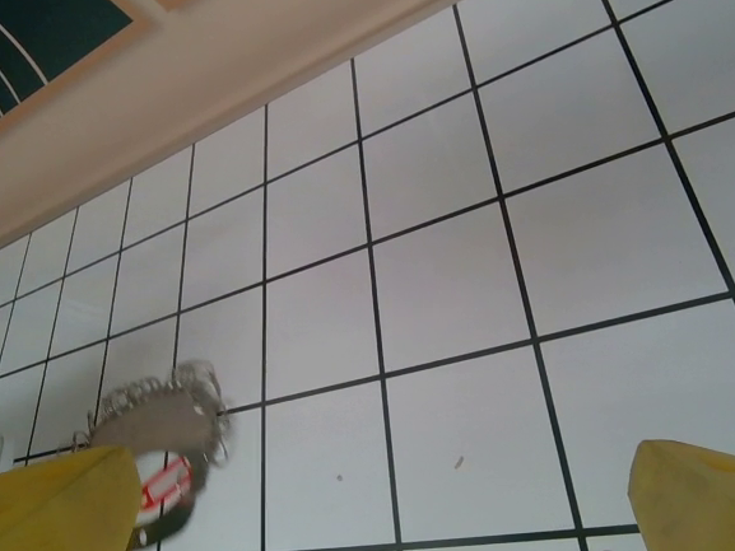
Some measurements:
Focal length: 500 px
> Which one is more in the foreground, the spot at pixel (x=336, y=336) or the spot at pixel (x=497, y=327)? Answer in a sentence.
Between the spot at pixel (x=336, y=336) and the spot at pixel (x=497, y=327), the one that comes first in depth is the spot at pixel (x=497, y=327).
> Which one is more in the foreground, the spot at pixel (x=528, y=150) or the spot at pixel (x=733, y=126)? Answer in a sentence.
Between the spot at pixel (x=528, y=150) and the spot at pixel (x=733, y=126), the one that comes first in depth is the spot at pixel (x=733, y=126).
> Which one is more in the foreground, the spot at pixel (x=423, y=373) or the spot at pixel (x=375, y=241)? Answer in a sentence.
Between the spot at pixel (x=423, y=373) and the spot at pixel (x=375, y=241), the one that comes first in depth is the spot at pixel (x=423, y=373).
> Estimate the true distance between the spot at pixel (x=463, y=272) and the spot at pixel (x=423, y=373). A rough figure will do. Answer in a sentence.
The vector from the spot at pixel (x=463, y=272) to the spot at pixel (x=423, y=373) has a length of 7 centimetres.
> What distance is the spot at pixel (x=463, y=272) from the camera at? A rough figure will do. Answer in a sentence.
From the viewpoint of this photo, the spot at pixel (x=463, y=272) is 33 centimetres away.
